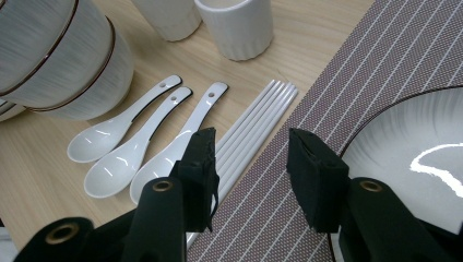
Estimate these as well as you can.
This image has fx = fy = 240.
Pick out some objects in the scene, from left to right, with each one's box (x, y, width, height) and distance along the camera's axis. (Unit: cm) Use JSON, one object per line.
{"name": "white ceramic bowl", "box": [0, 0, 111, 108], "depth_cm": 18.7}
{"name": "white ceramic bowl", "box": [0, 0, 76, 92], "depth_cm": 15.8}
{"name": "white ceramic bowl", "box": [28, 24, 106, 96], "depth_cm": 21.9}
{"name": "white ceramic spoon", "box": [68, 75, 114, 88], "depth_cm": 24.0}
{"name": "white ceramic spoon", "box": [84, 87, 108, 112], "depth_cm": 22.2}
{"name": "white ceramic spoon", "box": [130, 82, 98, 122], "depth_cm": 21.3}
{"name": "white ceramic cup", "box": [132, 0, 69, 41], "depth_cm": 24.9}
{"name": "striped woven placemat", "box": [188, 0, 275, 262], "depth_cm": 20.7}
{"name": "white ceramic cup", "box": [195, 0, 78, 60], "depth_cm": 20.2}
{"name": "white ceramic plate", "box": [342, 88, 121, 147], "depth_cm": 16.9}

